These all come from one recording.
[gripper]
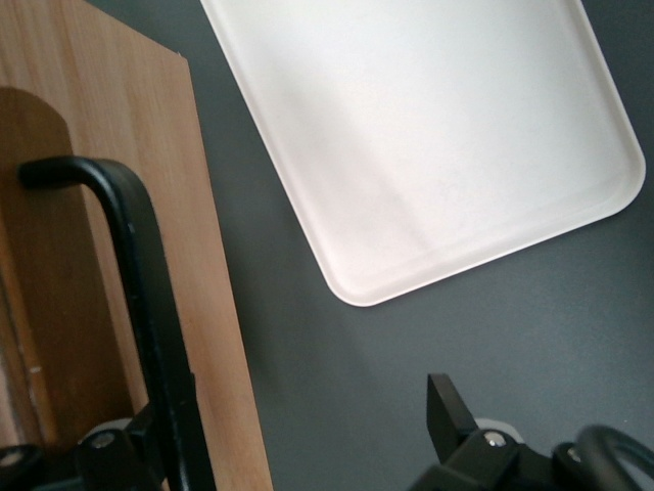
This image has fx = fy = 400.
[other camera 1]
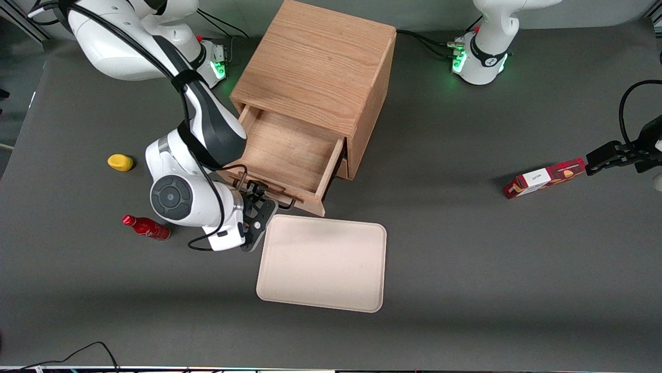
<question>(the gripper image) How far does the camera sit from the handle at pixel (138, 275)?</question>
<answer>10.6cm</answer>
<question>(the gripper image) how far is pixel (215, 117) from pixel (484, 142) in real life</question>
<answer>24.4cm</answer>
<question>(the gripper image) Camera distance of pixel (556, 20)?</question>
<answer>29.7cm</answer>
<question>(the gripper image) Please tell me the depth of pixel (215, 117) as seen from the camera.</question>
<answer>37.2cm</answer>
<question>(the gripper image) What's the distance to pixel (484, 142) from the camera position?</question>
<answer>32.2cm</answer>
